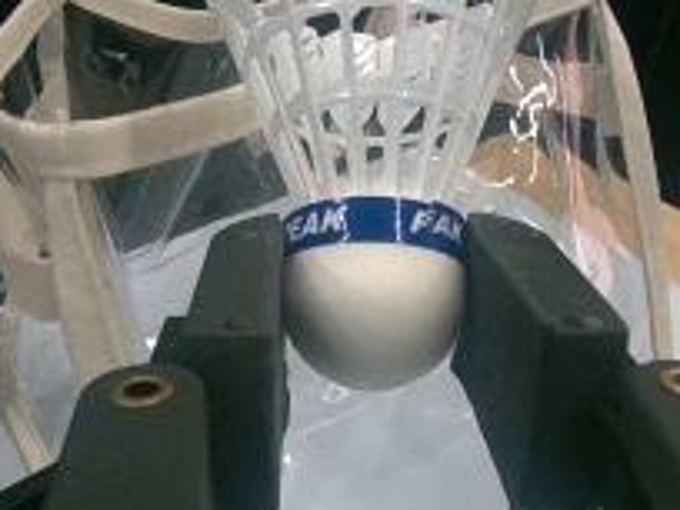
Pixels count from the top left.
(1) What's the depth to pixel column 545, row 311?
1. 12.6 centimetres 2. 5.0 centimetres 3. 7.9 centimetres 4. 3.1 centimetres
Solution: 3.
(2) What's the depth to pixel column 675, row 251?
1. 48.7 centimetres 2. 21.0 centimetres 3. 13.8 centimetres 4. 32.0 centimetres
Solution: 1.
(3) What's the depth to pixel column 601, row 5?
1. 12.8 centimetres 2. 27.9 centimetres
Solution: 2.
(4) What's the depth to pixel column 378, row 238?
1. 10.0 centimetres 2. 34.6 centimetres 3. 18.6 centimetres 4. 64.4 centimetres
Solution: 1.
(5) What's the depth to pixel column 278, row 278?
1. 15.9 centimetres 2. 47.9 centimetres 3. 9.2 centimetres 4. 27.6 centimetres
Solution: 3.
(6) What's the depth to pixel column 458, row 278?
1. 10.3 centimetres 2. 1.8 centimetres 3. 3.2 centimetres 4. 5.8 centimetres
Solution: 1.
